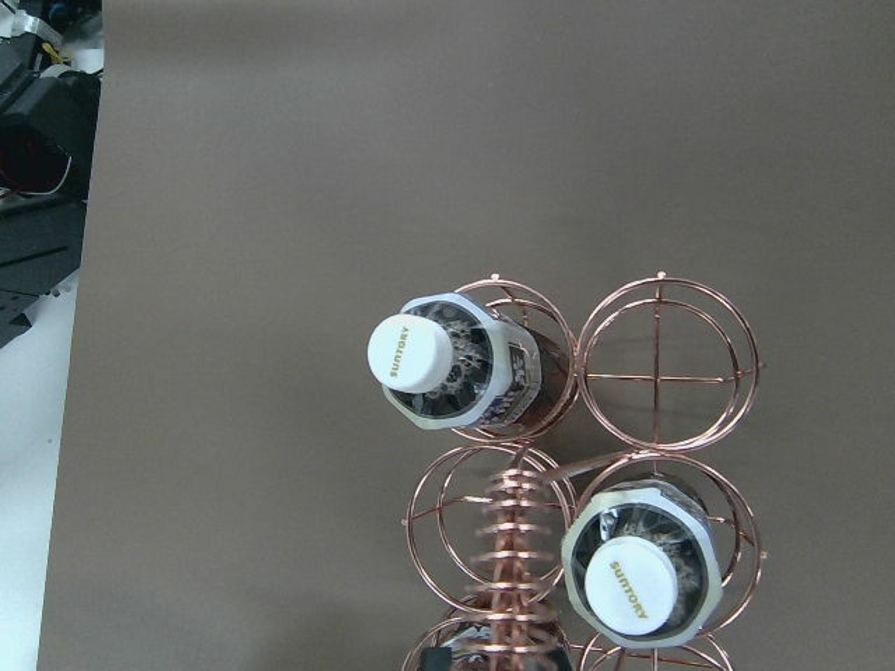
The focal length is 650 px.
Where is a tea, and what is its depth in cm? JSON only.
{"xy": [420, 348], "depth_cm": 28.5}
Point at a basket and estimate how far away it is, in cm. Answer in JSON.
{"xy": [669, 378], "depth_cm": 45.5}
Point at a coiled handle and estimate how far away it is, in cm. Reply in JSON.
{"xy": [511, 540], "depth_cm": 33.4}
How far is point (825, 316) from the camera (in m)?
0.445
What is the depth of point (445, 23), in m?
0.494
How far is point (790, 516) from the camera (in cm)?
43.9
